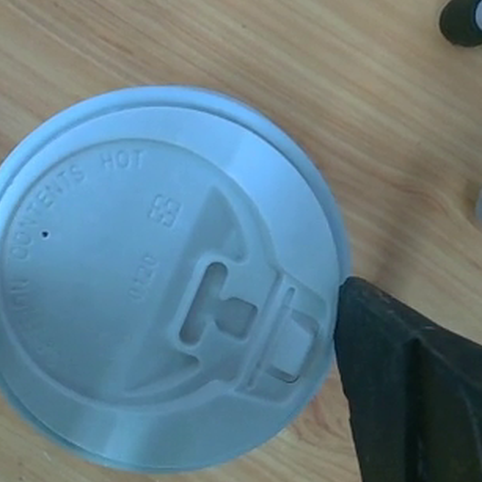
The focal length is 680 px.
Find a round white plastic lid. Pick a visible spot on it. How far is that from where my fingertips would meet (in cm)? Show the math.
Where the fingertips would meet: pixel (149, 285), depth ≈ 14.9 cm
Round white plastic lid: pixel (157, 247), depth ≈ 14.6 cm
Forward = object depth - fingertip depth = 14.6 - 14.9 = -0.3 cm
Right of the fingertips ≈ 0.2 cm
Down from the fingertips ≈ -0.9 cm
Distance = sqrt(forward^2 + right^2 + down^2) = sqrt((-0.3)^2 + 0.2^2 + (-0.9)^2) = 1.0 cm
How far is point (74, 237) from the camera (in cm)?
14.6
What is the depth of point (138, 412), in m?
0.142
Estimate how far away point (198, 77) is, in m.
0.248
